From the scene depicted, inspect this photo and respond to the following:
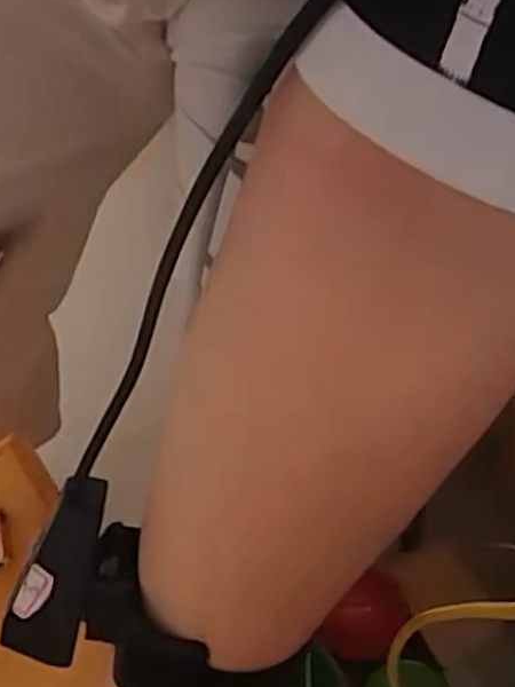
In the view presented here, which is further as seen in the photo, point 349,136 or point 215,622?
point 215,622

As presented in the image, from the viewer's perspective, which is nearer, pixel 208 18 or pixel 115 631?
pixel 115 631

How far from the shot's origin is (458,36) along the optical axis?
0.17 m

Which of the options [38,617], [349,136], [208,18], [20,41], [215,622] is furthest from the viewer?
[20,41]

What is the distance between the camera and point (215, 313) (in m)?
0.25

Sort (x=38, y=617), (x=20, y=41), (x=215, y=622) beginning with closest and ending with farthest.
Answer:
(x=215, y=622)
(x=38, y=617)
(x=20, y=41)

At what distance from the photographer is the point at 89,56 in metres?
0.56

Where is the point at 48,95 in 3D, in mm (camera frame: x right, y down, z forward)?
(-137, -163, 560)

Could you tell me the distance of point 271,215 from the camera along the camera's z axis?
0.754ft

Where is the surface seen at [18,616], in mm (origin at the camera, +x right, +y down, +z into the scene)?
(-92, 106, 302)

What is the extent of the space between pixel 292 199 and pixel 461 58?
63 mm

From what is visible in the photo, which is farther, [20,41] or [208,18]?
[20,41]

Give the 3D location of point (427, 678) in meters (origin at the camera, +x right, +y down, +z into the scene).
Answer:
(0.151, 0.299, 0.660)

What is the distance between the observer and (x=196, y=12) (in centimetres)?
50.2

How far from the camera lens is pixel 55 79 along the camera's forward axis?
0.56 meters

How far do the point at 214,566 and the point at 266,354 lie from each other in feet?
0.26

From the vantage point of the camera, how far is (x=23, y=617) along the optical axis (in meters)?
0.30

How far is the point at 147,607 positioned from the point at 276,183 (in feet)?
0.54

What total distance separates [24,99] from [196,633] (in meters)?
0.40

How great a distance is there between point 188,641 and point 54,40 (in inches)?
16.70

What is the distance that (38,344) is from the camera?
27.49 inches

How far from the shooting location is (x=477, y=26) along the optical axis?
0.17 m

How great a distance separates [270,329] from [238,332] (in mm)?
13
